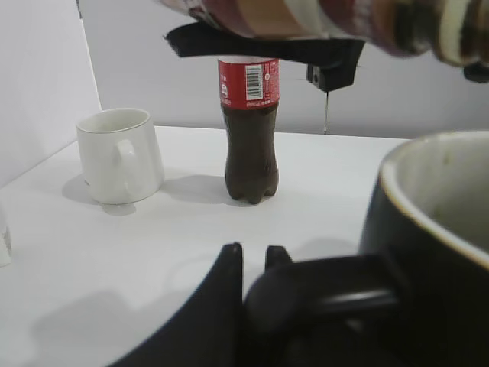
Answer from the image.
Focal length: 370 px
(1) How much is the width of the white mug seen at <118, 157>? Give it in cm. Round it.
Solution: 9 centimeters
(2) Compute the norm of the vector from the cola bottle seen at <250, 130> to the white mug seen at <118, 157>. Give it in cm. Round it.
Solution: 14 centimeters
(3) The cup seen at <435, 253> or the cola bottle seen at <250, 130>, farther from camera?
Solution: the cola bottle
